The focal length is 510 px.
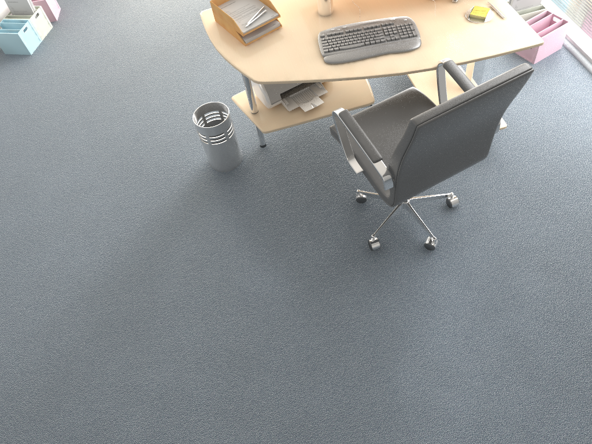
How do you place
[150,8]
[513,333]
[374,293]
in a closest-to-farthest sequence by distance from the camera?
1. [513,333]
2. [374,293]
3. [150,8]

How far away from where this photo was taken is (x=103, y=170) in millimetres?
3215

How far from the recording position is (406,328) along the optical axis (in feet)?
7.79

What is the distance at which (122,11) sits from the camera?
4.28 metres

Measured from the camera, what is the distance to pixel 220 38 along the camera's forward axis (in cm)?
263

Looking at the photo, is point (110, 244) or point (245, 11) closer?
point (245, 11)

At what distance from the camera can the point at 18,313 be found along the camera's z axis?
8.81 ft

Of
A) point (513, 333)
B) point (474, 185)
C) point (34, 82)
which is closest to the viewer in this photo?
point (513, 333)

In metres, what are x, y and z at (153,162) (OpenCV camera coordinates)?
(-0.89, -0.37, 3.20)

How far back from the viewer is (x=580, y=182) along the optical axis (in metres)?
2.72

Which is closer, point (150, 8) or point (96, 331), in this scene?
point (96, 331)

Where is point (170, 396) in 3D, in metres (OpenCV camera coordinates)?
(-0.57, 0.79, 2.32)

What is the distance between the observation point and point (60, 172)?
3.25 metres

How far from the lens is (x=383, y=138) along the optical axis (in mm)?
2348

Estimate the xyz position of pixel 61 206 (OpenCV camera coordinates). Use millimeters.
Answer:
(-1410, -92, 3083)

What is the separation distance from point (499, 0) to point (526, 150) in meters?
0.83

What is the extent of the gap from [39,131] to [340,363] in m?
2.62

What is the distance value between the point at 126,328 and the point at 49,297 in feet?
1.67

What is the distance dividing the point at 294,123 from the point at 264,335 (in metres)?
1.17

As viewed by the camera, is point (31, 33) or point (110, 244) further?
point (31, 33)

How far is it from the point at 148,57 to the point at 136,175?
3.89 ft

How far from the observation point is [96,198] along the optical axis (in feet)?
10.1

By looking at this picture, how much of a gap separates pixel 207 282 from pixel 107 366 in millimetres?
613
